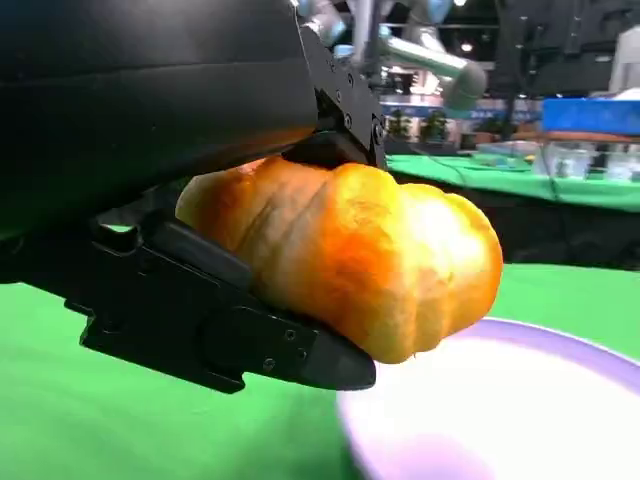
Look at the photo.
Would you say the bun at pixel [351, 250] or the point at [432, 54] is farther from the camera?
the point at [432, 54]
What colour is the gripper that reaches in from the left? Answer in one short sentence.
The gripper is black.
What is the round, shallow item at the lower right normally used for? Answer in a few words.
Holding or serving food
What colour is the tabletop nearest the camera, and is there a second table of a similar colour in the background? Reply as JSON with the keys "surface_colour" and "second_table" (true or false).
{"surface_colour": "green", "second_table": true}
